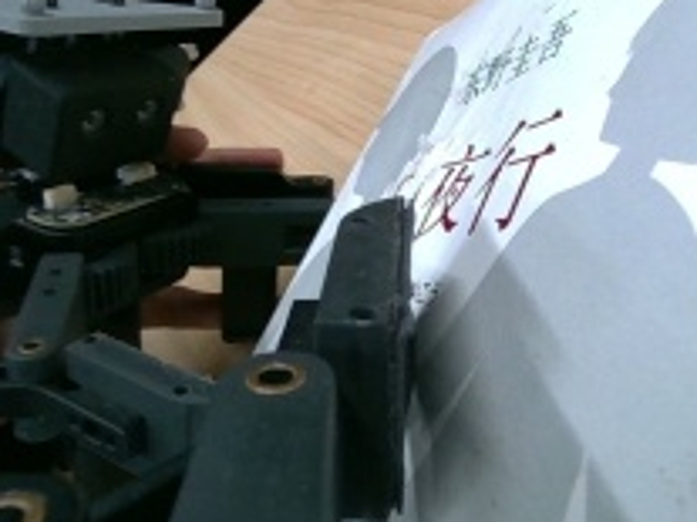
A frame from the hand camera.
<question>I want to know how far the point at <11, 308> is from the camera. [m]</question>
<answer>About 0.200 m from the camera.</answer>
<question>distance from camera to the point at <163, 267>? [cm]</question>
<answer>The camera is 21.0 cm from the point at <163, 267>.</answer>
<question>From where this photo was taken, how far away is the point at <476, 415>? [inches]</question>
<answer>It's roughly 3.5 in from the lens.</answer>
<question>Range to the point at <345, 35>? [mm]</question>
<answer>About 393 mm.</answer>
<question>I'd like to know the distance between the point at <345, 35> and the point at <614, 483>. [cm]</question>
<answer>Close to 35.7 cm.</answer>
